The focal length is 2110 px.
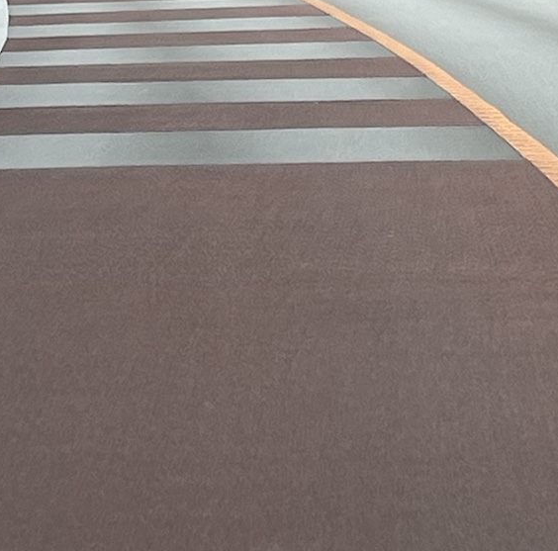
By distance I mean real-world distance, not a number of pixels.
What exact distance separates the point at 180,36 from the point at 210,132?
20.7 feet

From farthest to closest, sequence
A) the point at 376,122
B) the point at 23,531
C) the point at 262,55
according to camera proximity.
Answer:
the point at 262,55 > the point at 376,122 > the point at 23,531

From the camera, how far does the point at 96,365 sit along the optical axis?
6790 mm

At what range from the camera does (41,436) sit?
19.5ft

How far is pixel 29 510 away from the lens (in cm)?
529

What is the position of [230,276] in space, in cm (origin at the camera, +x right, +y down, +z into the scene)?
(-19, 0, 818)

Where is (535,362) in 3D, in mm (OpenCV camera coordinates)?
(818, 277, 6825)

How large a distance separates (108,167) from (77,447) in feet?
17.4

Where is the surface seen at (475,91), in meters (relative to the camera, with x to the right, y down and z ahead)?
(1.33, -1.25, 14.35)

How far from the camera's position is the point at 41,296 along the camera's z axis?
7837mm

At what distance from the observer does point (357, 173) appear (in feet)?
35.2

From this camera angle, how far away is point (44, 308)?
7645 millimetres

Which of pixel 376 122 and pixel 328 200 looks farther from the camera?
pixel 376 122

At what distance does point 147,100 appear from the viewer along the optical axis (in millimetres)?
13923

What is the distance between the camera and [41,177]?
10724mm

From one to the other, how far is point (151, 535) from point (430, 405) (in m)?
1.44

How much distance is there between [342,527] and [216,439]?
87cm

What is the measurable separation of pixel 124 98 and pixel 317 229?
16.8ft

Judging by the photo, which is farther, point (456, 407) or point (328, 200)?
point (328, 200)

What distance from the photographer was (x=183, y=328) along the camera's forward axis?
7323 millimetres

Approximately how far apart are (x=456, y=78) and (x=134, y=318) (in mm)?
7953

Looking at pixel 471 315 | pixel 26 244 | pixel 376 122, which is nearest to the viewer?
pixel 471 315
